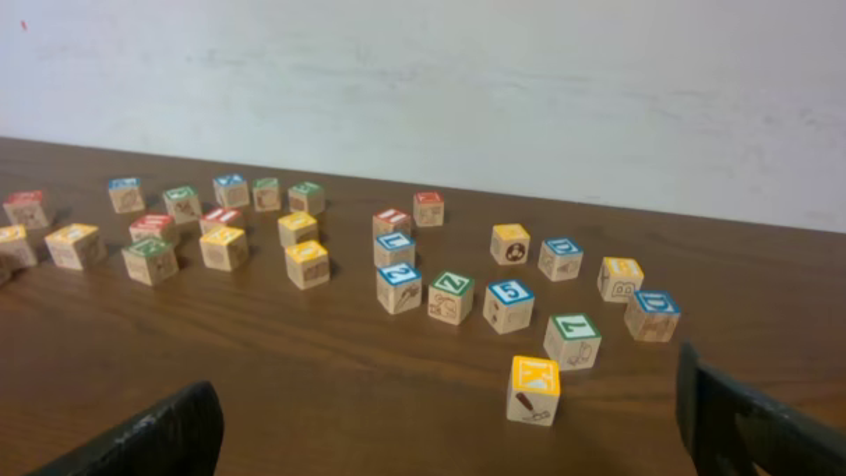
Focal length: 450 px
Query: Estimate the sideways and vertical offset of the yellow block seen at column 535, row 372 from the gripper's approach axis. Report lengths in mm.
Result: Move 62mm to the right and 124mm down.
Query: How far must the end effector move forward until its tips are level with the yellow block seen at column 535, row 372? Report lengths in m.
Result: About 0.16m.
